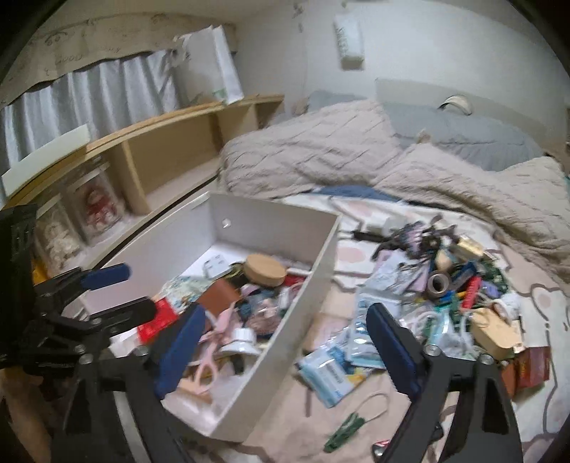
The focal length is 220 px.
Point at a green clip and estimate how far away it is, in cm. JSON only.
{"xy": [353, 423], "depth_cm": 15.6}
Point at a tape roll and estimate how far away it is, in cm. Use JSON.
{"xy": [438, 285], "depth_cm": 26.5}
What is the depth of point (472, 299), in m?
0.235
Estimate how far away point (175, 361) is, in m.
0.076
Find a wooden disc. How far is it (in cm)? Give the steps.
Pixel: (262, 269)
Edge pixels: (244, 264), (284, 277)
Span in pixels = √((284 - 244)² + (277 - 264)²) = 42 px
Real span ≈ 6.2 cm
Distance from the camera = focal length × real span / span in pixels = 220 × 6.2 / 42 = 32.5 cm
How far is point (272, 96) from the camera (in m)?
1.036
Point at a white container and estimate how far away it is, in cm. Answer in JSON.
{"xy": [214, 220], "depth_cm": 43.6}
